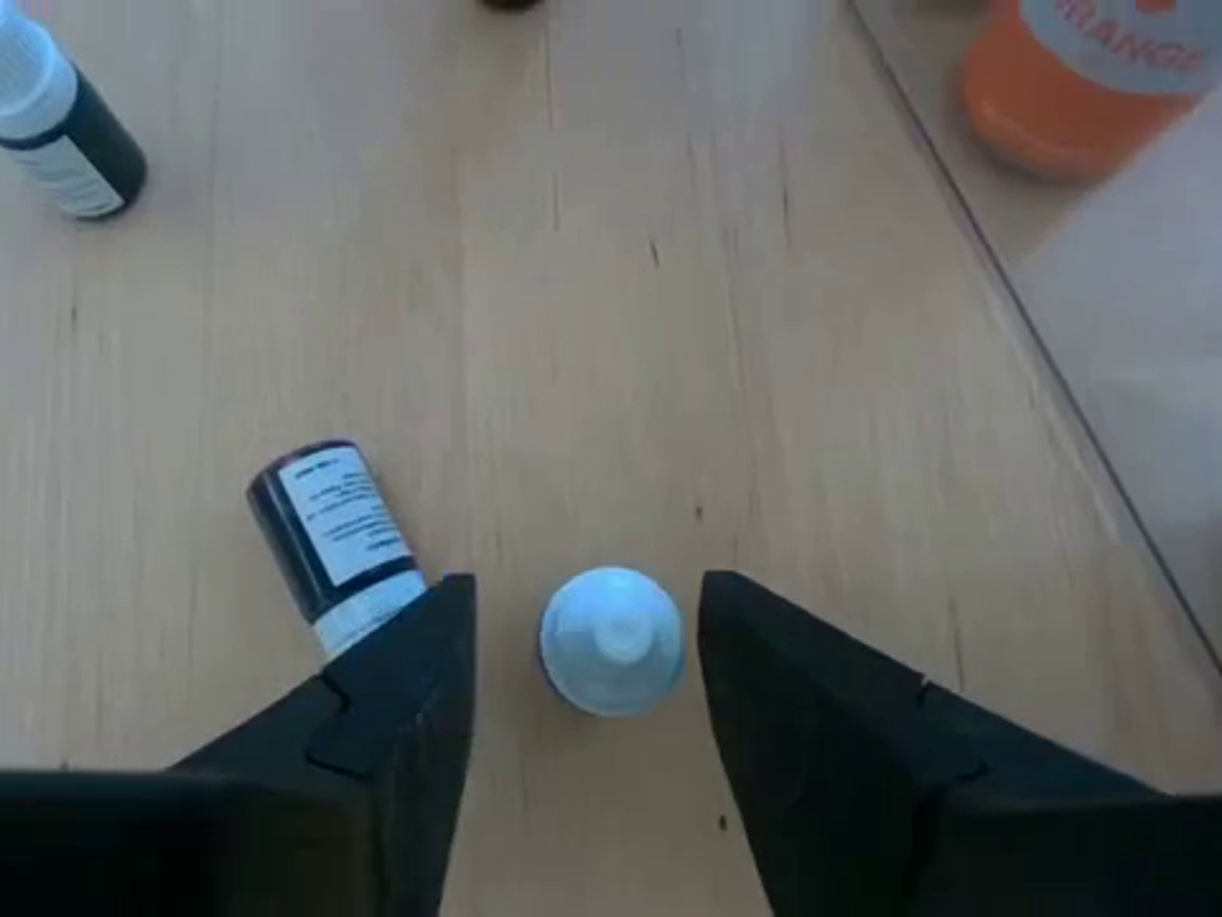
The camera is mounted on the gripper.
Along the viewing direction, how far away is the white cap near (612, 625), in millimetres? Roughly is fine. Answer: ~90 millimetres
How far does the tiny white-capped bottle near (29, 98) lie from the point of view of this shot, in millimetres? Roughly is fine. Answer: ~128 millimetres
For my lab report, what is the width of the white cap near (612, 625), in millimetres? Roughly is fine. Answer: ~16 millimetres
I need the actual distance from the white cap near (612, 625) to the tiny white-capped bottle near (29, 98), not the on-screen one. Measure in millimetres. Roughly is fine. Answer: ~120 millimetres
